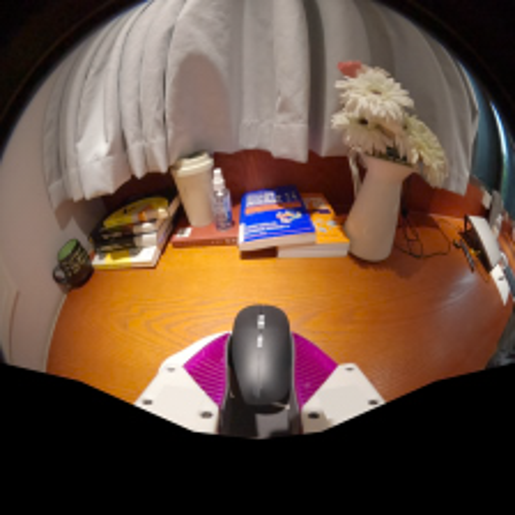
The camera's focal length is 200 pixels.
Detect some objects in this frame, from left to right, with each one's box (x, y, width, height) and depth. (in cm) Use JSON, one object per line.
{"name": "red book", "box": [170, 205, 69, 43], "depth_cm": 43.8}
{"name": "clear spray bottle", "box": [212, 168, 20, 62], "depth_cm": 39.1}
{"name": "blue book", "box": [239, 186, 76, 65], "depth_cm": 41.9}
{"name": "orange book", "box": [278, 193, 71, 65], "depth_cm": 38.2}
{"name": "white flower", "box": [331, 113, 62, 41], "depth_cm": 22.5}
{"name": "white vase", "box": [345, 154, 69, 108], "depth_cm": 34.3}
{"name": "black cable", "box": [393, 177, 60, 83], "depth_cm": 48.7}

